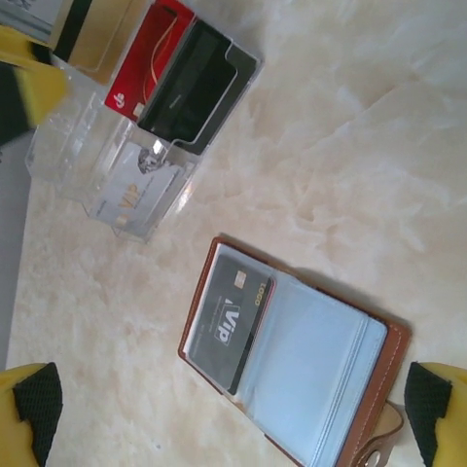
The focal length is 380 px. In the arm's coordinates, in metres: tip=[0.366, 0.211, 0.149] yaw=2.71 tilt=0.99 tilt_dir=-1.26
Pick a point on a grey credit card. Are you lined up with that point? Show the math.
Grey credit card: pixel (238, 289)
Spot straight below the gripper: (430, 349)
Error right in the picture ≈ -0.119 m
Error up in the picture ≈ 0.036 m
Picture right, in the arm's axes = (cos(yaw), sin(yaw)) = (cos(2.71), sin(2.71)) = (-0.908, 0.418)
Picture up, in the arm's axes = (-sin(yaw), cos(yaw)) = (-0.418, -0.908)
Move = error right · picture right + error up · picture up = -0.119 · (-0.908, 0.418) + 0.036 · (-0.418, -0.908) = (0.093, -0.082) m
Target = tip + move = (0.366, 0.211) + (0.093, -0.082) = (0.459, 0.129) m
Distance to move = √(0.093² + (-0.082)²) = 0.124 m
Lined up (within 0.02 m)? 0.124 ≥ 0.02, so no
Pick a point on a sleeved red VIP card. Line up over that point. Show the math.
Sleeved red VIP card: pixel (167, 19)
Spot straight below the gripper: (430, 349)
Error right in the picture ≈ -0.132 m
Error up in the picture ≈ 0.230 m
Picture right, in the arm's axes = (cos(yaw), sin(yaw)) = (cos(2.71), sin(2.71)) = (-0.908, 0.418)
Picture up, in the arm's axes = (-sin(yaw), cos(yaw)) = (-0.418, -0.908)
Move = error right · picture right + error up · picture up = -0.132 · (-0.908, 0.418) + 0.230 · (-0.418, -0.908) = (0.024, -0.264) m
Target = tip + move = (0.366, 0.211) + (0.024, -0.264) = (0.390, -0.053) m
Distance to move = √(0.024² + (-0.264)²) = 0.265 m
Lined up already (within 0.02 m)? 0.265 ≥ 0.02, so no
